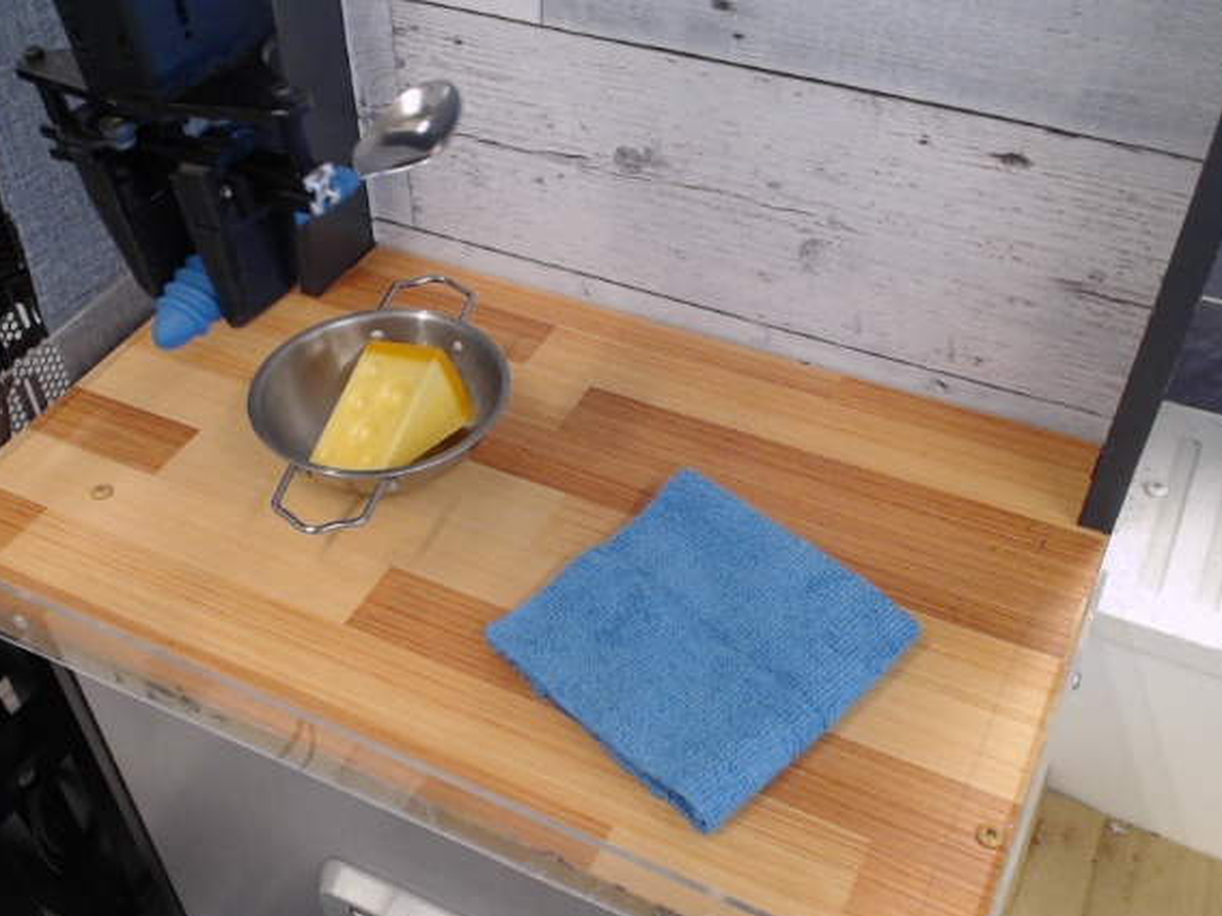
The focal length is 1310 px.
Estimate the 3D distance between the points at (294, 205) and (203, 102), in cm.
3.2
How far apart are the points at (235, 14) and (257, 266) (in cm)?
6.5
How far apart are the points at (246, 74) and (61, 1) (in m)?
0.046
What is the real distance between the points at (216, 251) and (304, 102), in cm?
5.1
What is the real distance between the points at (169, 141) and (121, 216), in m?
0.025
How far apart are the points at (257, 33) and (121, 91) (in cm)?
4.0
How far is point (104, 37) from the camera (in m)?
0.318
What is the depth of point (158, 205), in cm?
37.0
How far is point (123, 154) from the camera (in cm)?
35.2
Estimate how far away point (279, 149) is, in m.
0.343
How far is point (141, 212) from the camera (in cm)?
36.3
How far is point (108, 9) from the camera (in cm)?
31.0
